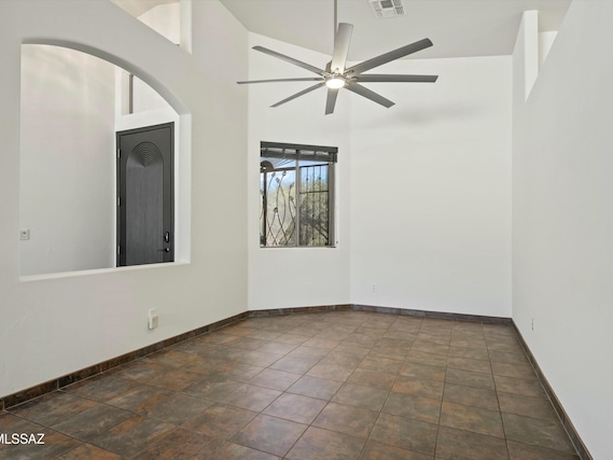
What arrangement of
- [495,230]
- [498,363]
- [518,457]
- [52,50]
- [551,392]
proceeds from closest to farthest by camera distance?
[518,457] < [551,392] < [498,363] < [52,50] < [495,230]

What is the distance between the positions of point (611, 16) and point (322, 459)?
2.38 meters

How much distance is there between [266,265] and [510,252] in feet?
10.1

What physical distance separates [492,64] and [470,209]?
1.89 m

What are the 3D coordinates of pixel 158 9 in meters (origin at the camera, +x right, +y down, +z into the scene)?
(-1.78, -2.65, 4.40)

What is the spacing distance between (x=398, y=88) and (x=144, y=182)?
3.57 meters

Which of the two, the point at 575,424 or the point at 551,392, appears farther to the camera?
the point at 551,392

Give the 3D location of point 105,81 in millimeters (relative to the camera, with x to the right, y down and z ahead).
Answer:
(-2562, -1888, 4637)

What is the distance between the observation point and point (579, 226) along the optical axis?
79.0 inches

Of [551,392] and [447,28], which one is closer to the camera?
[551,392]

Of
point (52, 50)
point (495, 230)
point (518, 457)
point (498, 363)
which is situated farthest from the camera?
point (495, 230)

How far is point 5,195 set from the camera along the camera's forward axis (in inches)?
87.5

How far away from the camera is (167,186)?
4.09 m

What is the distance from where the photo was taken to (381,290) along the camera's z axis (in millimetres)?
5274

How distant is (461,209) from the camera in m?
4.91

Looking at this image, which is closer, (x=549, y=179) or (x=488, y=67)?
(x=549, y=179)

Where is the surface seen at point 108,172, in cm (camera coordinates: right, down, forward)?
(-255, -73, 469)

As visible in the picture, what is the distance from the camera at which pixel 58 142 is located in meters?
4.16

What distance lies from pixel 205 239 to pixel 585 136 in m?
3.32

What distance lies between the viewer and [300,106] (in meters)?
5.04

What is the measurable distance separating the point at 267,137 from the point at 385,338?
288 cm

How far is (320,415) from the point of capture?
2.28 meters

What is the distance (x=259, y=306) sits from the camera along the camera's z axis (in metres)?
4.83
